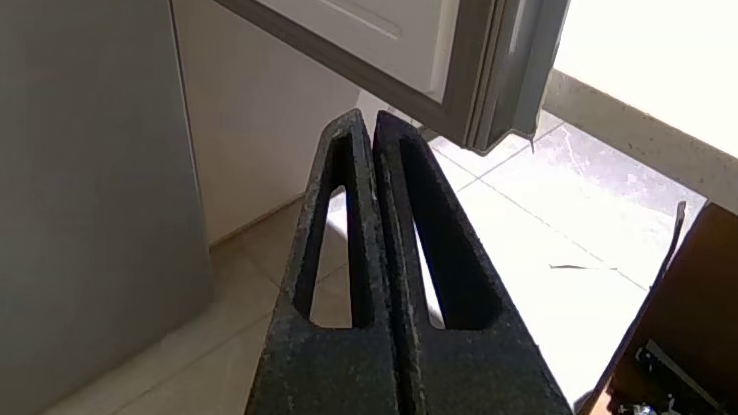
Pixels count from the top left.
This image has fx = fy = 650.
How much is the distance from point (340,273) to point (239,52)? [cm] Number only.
53.0
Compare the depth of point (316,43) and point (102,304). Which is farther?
point (102,304)
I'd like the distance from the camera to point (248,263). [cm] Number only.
135.1
